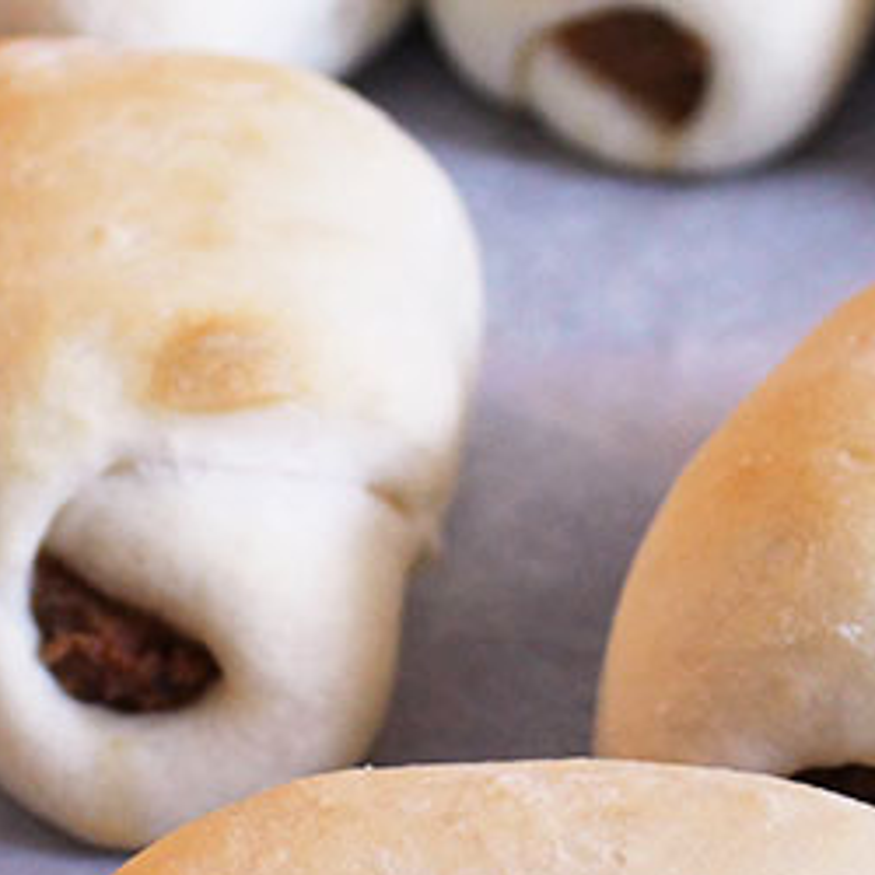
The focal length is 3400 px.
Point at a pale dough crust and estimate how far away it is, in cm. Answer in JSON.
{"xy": [145, 407], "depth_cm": 30.1}
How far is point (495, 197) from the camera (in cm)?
38.6
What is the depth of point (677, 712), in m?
0.29
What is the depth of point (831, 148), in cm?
38.5
